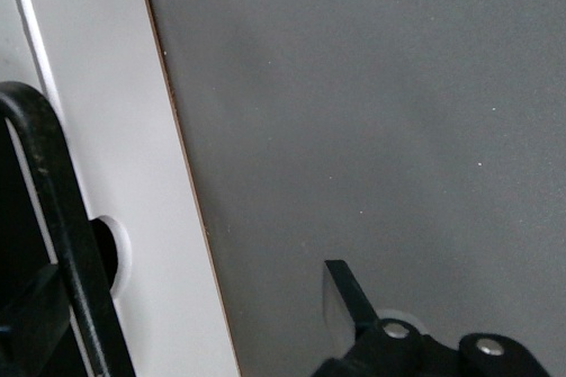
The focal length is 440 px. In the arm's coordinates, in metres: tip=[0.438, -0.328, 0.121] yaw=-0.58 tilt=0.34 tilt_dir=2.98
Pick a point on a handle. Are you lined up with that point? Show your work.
Handle: pixel (53, 188)
Spot straight below the gripper: (271, 176)
Gap right in the picture: about -0.033 m
Gap up in the picture: about 0.049 m (as if seen from straight overhead; perspective puts the point's pixel below the landing spot)
Picture right, in the arm's axes = (cos(yaw), sin(yaw)) = (cos(-0.58), sin(-0.58)) = (0.836, -0.548)
Picture up, in the arm's axes = (-sin(yaw), cos(yaw)) = (0.548, 0.836)
Move = gap right * picture right + gap up * picture up = -0.033 * (0.836, -0.548) + 0.049 * (0.548, 0.836) = (-0.001, 0.059) m
Goal = tip + move = (0.438, -0.328) + (-0.001, 0.059) = (0.437, -0.269) m
Length of the move = sqrt((-0.001)^2 + 0.059^2) = 0.059 m
Lined up (within 0.02 m)? 0.059 >= 0.02, so no
